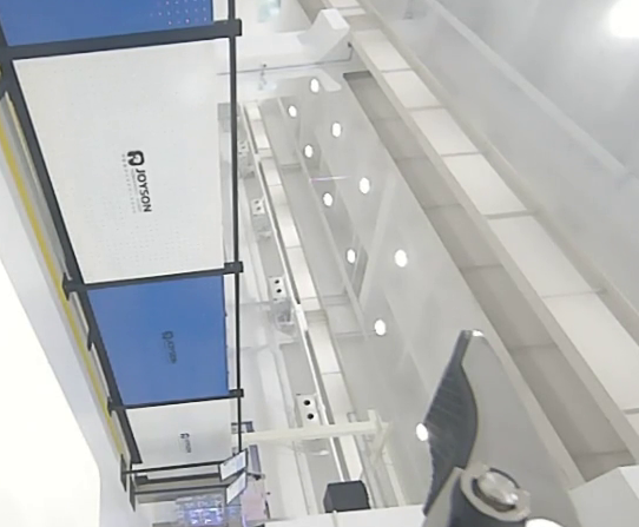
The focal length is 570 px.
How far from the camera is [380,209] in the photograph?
239.46 inches

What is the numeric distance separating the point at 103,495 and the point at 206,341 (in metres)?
1.15

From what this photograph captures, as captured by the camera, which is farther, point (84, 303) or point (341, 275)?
point (341, 275)

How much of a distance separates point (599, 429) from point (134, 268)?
3.40 metres

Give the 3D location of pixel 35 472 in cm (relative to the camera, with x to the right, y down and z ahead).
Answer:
(-34.0, 25.4, 56.4)

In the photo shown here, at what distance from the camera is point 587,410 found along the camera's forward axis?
13.890ft

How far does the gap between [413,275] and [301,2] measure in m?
3.37

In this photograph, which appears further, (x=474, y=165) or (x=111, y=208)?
(x=474, y=165)

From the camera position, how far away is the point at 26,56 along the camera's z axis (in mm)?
2089

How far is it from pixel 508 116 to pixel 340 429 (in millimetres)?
3109

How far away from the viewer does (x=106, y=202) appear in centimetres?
254.6

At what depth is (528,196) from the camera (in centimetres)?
483.1

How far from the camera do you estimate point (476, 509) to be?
83 mm

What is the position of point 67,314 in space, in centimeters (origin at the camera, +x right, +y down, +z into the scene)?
(-141.8, 28.5, 274.9)

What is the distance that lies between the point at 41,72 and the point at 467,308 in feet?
13.51

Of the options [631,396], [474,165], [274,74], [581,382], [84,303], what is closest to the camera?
[84,303]

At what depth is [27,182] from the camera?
2.39 meters

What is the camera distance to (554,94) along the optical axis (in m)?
4.41

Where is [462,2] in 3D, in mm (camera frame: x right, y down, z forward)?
(1125, -2175, 5066)

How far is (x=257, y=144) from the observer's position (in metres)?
6.79

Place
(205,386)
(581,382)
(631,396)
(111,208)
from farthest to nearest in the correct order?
(581,382) > (631,396) > (205,386) > (111,208)

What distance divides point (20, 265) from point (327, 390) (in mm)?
4088

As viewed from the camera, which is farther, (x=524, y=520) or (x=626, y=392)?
(x=626, y=392)
